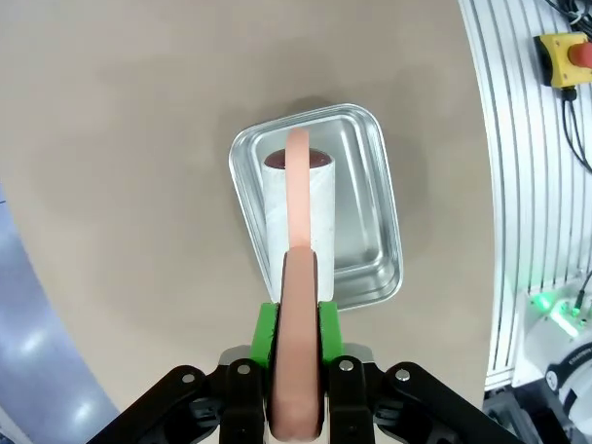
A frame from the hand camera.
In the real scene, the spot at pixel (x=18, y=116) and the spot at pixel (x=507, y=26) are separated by 26.5 inches, point to point.
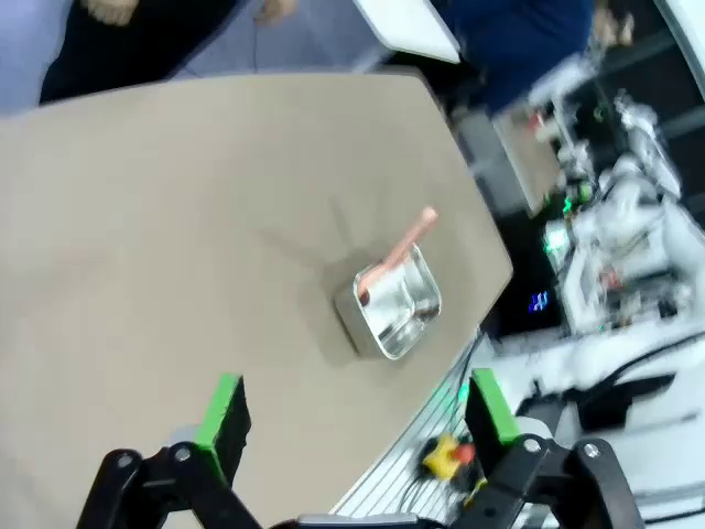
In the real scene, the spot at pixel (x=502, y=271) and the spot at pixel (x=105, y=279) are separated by 36.2 inches, point to point.
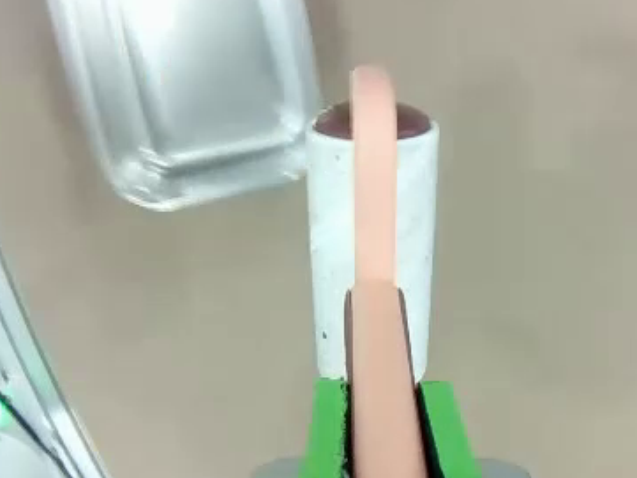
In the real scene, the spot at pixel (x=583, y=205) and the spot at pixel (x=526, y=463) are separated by 9.5 inches, point to point.
